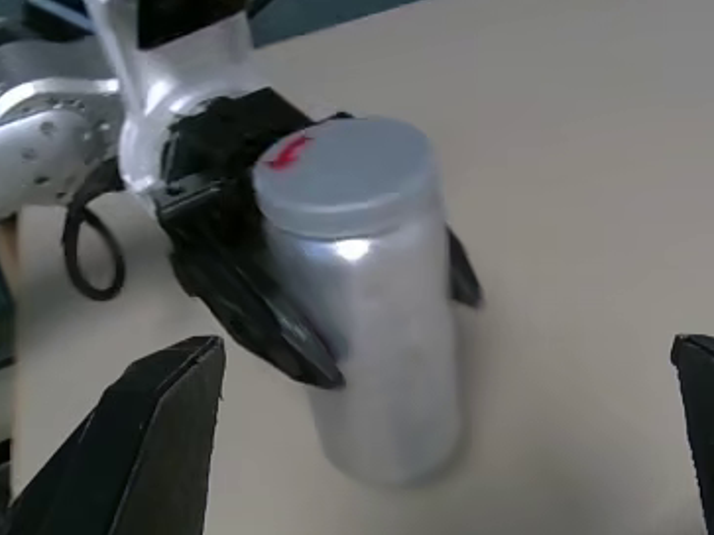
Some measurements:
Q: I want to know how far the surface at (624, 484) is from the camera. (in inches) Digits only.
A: 11.7
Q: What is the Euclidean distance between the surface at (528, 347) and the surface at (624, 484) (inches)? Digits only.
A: 3.6
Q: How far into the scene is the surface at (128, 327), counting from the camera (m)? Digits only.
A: 0.443
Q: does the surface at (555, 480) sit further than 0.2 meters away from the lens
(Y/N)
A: Y
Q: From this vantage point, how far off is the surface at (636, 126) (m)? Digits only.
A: 0.523
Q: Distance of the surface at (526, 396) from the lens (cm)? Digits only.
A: 34.5
